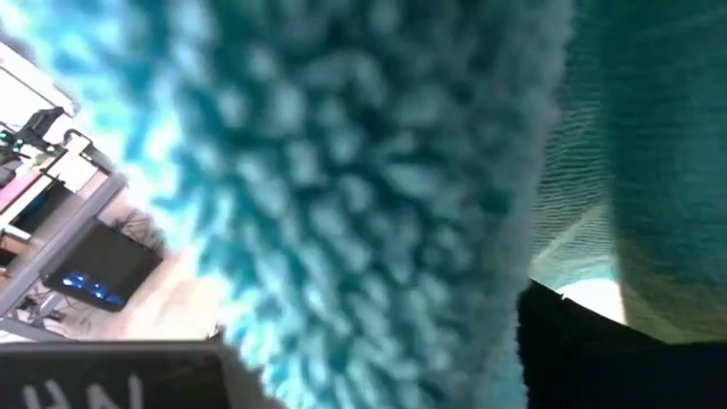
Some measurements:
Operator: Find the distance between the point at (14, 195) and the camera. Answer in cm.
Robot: 228.1 centimetres.
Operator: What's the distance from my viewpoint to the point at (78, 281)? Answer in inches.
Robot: That's 93.1 inches.
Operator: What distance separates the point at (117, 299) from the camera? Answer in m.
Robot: The depth is 2.536 metres.
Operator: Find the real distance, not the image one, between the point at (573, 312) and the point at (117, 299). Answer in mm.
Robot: Best guess: 3103 millimetres.
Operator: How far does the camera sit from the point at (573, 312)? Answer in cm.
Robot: Depth: 6.7 centimetres.
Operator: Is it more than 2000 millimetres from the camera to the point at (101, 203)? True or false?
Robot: True
